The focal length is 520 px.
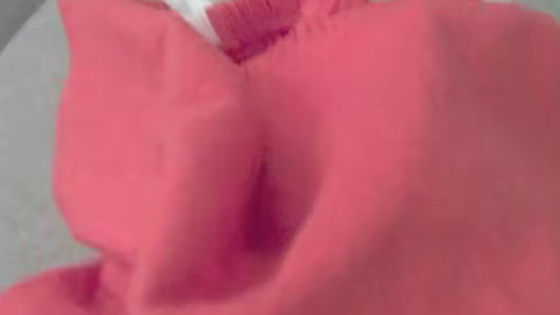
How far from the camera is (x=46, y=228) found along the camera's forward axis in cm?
23.1

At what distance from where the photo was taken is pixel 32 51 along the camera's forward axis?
1.065 ft

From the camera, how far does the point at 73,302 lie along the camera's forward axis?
0.468ft

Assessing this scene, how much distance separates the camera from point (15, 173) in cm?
26.1

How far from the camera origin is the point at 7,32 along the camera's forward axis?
0.48 metres

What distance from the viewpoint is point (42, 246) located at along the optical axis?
8.87 inches
